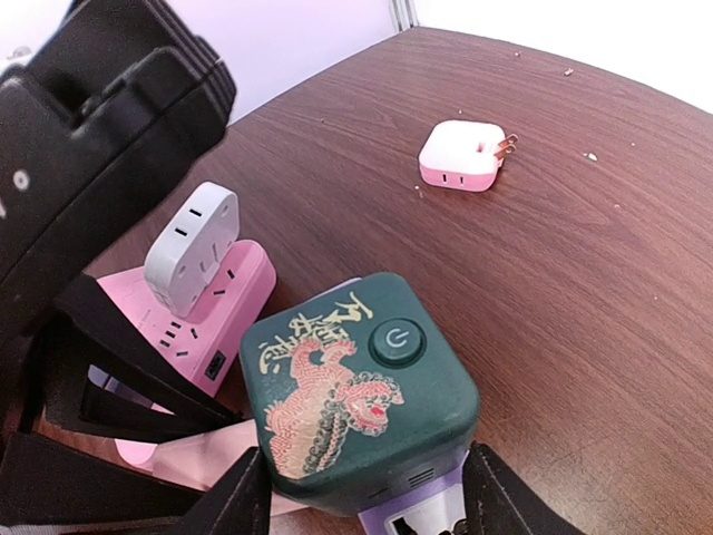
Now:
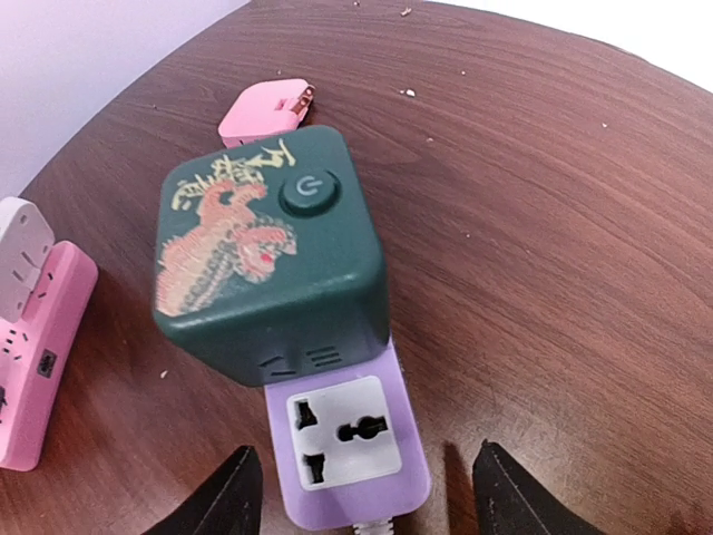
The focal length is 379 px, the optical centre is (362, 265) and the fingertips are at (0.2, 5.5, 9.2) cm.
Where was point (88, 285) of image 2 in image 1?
[268, 290]
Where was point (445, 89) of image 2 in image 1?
[621, 158]
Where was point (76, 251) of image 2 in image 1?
[263, 253]
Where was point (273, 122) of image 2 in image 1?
[477, 163]
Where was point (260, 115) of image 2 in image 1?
[461, 154]
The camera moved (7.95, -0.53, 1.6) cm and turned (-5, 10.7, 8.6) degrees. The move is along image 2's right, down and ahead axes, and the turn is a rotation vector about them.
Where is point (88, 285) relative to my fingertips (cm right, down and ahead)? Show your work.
In image 1: (268, 290)
Lens distortion: too large to triangulate
Depth ≈ 20.3 cm
Right of the camera ≈ -18.0 cm
Down from the camera ≈ 1.4 cm
Offset = (right, down, depth) − fingertips = (-18.0, 1.4, 20.3) − (0.2, 5.5, 9.2) = (-18.2, -4.1, 11.1) cm
Is that point where the fingertips would close? no
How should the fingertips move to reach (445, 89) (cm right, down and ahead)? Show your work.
In image 1: (621, 158)
Lens distortion: too large to triangulate
Depth ≈ 24.5 cm
Right of the camera ≈ 5.9 cm
Down from the camera ≈ -12.5 cm
Offset = (right, down, depth) − fingertips = (5.9, -12.5, 24.5) − (0.2, 5.5, 9.2) = (5.7, -18.0, 15.3) cm
Is that point where the fingertips would close? no
